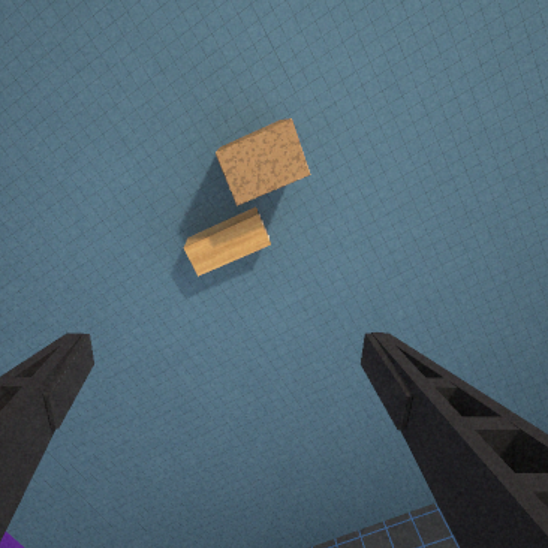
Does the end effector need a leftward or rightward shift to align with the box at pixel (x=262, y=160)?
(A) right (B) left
A

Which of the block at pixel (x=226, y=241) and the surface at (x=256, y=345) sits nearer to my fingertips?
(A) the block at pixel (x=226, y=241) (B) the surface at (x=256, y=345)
A

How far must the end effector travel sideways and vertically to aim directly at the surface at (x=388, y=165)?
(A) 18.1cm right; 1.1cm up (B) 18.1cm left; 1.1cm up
A

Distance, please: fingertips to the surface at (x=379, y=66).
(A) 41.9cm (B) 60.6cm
A

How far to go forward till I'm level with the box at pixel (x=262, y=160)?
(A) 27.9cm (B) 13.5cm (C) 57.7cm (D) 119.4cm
A

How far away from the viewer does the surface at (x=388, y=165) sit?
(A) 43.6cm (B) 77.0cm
A

